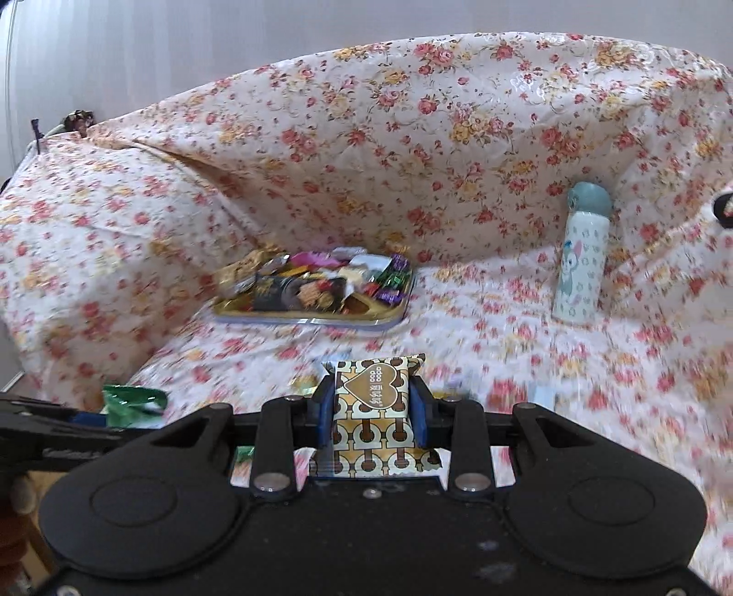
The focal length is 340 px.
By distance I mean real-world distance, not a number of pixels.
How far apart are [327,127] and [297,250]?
0.256 m

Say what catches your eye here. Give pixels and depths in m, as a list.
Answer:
- floral cover [412,138]: 0.433 m
- tray [312,314]: 0.449 m
- heart [375,384]: 0.131 m

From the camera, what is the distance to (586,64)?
31.3 cm

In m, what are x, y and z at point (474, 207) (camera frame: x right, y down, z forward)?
(0.150, -0.138, 0.487)

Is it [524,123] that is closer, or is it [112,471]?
[112,471]

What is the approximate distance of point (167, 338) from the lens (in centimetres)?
51.6

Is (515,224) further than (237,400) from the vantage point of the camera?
Yes

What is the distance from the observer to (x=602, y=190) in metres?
0.368

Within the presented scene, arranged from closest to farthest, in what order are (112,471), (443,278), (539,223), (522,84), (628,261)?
1. (112,471)
2. (522,84)
3. (628,261)
4. (539,223)
5. (443,278)

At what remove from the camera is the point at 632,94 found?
28.3 cm

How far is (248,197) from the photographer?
23.26 inches

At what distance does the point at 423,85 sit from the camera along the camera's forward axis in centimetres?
39.6

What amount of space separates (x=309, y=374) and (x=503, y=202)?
1.185 ft

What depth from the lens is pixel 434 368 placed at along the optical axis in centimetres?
38.2

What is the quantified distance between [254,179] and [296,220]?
0.372 ft

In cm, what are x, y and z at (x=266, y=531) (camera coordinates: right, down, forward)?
(-1.7, 3.6, 4.3)

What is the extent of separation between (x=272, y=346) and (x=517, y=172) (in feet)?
1.336

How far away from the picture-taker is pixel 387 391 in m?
0.128
